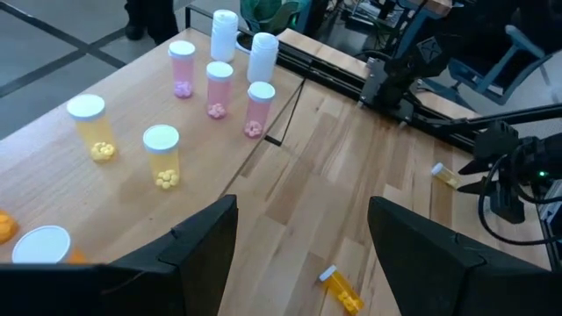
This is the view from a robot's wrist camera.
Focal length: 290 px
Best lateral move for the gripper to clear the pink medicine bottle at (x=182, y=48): right.
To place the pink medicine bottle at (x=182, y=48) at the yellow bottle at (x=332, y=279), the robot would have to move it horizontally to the right in the image.
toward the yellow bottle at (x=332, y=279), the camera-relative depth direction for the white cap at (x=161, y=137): farther
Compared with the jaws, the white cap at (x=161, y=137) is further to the left in the image.
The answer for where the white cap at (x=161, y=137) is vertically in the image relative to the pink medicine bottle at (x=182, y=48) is down.
